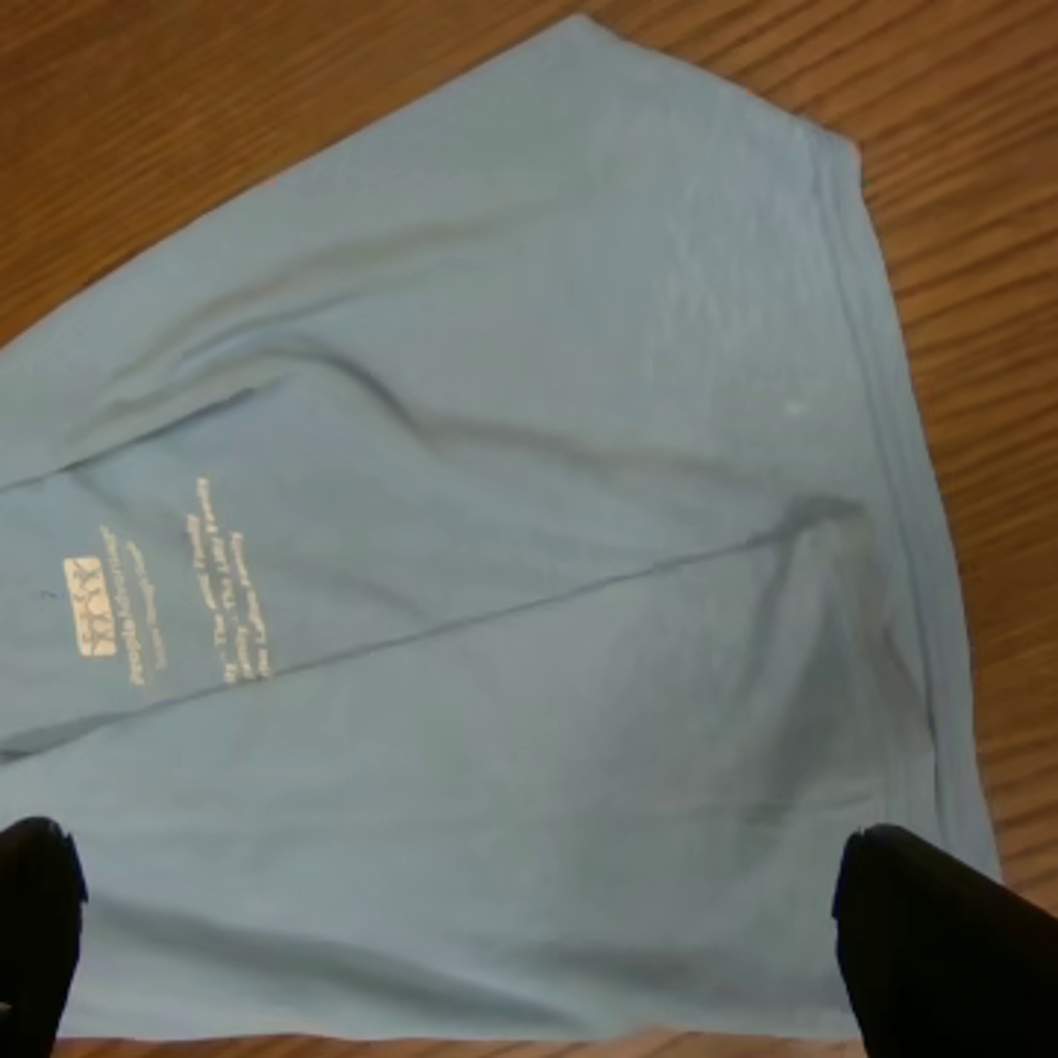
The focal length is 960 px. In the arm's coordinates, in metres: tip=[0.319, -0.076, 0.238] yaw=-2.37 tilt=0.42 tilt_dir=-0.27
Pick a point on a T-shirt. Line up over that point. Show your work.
T-shirt: at (389, 577)
Going straight down, the gripper lands at: (615, 577)
Offset right in the image ≈ -0.083 m
Offset up in the image ≈ -0.003 m
Image right, in the arm's axes = (cos(yaw), sin(yaw)) = (cos(-2.37), sin(-2.37)) = (-0.717, -0.697)
Image up, in the arm's axes = (-sin(yaw), cos(yaw)) = (0.697, -0.717)
Move = offset right × image right + offset up × image up = -0.083 × (-0.717, -0.697) + (-0.003) × (0.697, -0.717) = (0.057, 0.060) m
Goal = tip + move = (0.319, -0.076) + (0.057, 0.060) = (0.376, -0.016) m
Length of the move = √(0.057² + 0.060²) = 0.083 m
Already lined up (within 0.02 m)? 0.083 ≥ 0.02, so no
